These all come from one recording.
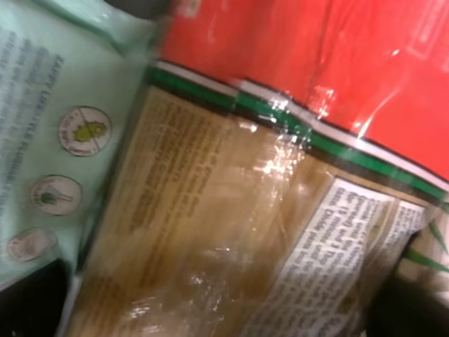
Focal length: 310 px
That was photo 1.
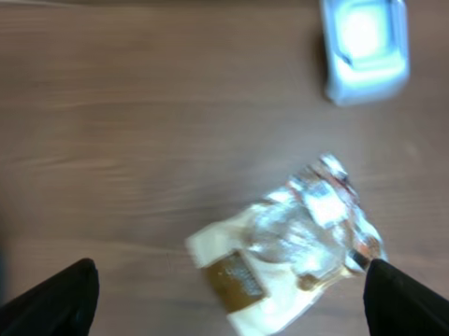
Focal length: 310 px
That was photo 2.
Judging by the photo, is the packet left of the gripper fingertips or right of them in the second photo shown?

right

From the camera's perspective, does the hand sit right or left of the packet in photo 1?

right

